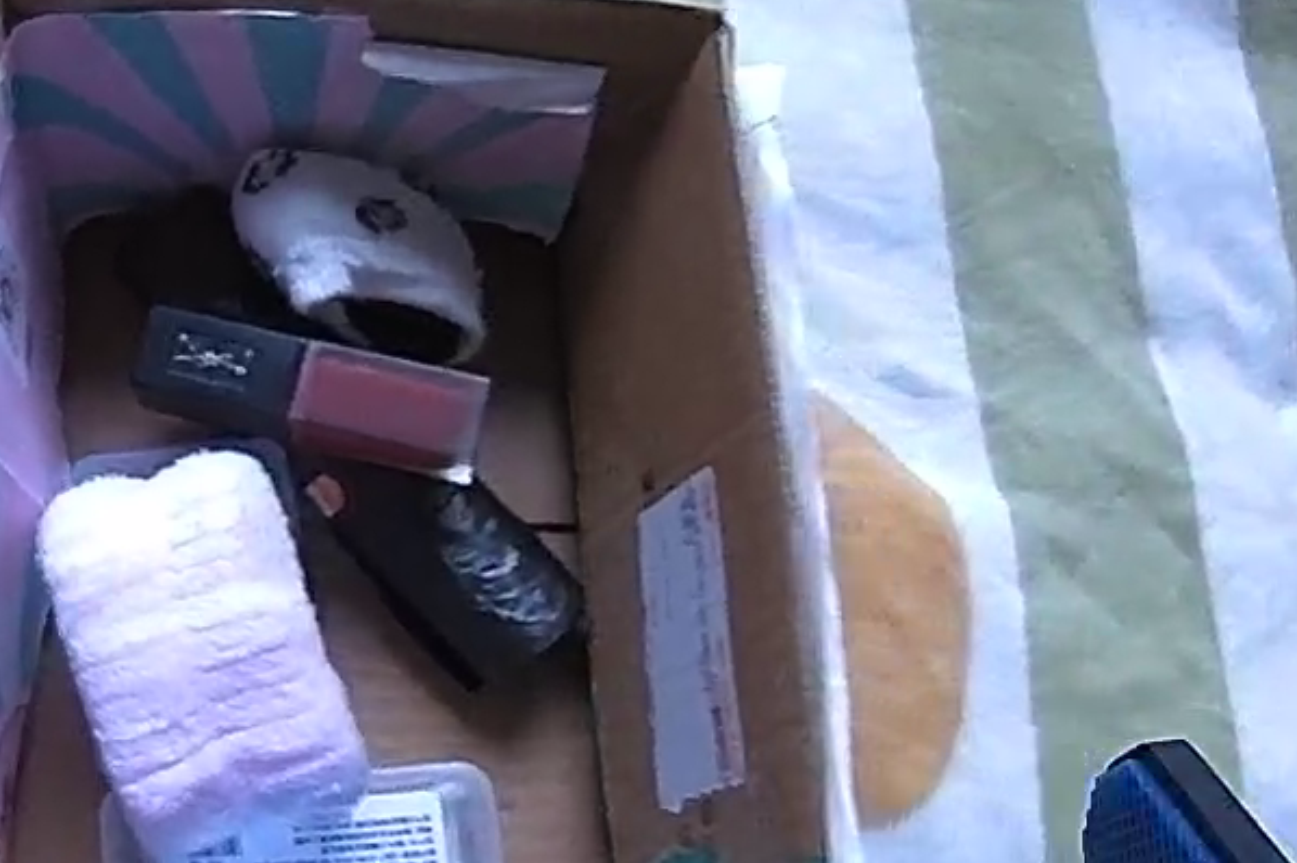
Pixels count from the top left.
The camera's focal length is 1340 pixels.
With 12 o'clock as straight ahead, which is closer to the direction of the lip gloss tube for a viewer in front of the camera looking back at it: 9 o'clock or 3 o'clock?
3 o'clock
Looking at a transparency of this image from its reverse side, is the black-and-white rolled sock at (x=358, y=246) to the right or left?
right
Which of the black-and-white rolled sock at (x=358, y=246) or the lip gloss tube leaves more empty space between itself and the top of the image?
the lip gloss tube
Would pulling the rolled pink towel at (x=207, y=636) to the right bring it closer to the centre of the photo?
yes
